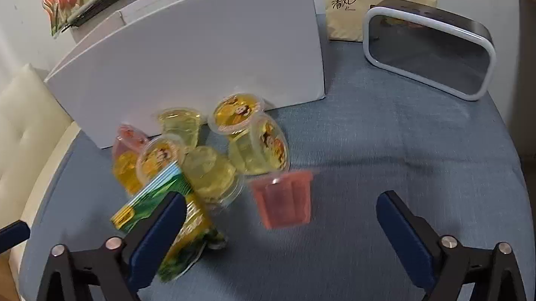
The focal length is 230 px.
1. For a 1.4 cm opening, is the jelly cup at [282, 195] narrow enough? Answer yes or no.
no
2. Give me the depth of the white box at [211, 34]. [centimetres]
It's 15.2 cm away.
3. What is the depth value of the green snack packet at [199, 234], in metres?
Depth: 0.123 m.
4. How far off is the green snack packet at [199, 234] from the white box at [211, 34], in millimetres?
Around 135 mm, point to point.
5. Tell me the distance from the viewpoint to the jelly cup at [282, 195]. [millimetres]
Depth: 124 mm.
